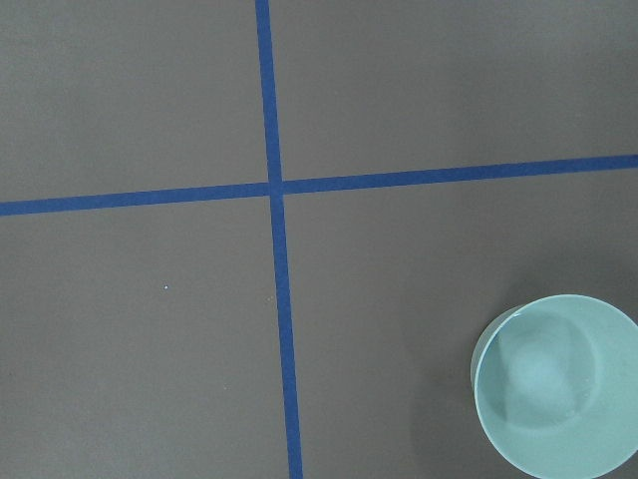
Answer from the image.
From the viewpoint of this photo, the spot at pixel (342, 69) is 349 millimeters away.
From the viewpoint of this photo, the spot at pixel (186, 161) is 350 millimeters away.
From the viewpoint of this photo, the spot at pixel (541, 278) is 348 millimeters away.
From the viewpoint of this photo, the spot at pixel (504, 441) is 336 millimeters away.
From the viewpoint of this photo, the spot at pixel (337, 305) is 350 millimeters away.
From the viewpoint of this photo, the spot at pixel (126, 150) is 350 millimeters away.
